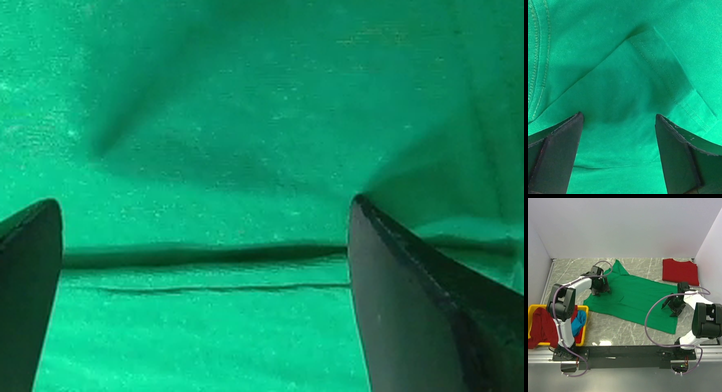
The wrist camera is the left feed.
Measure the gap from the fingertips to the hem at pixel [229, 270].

3.1 cm, roughly.

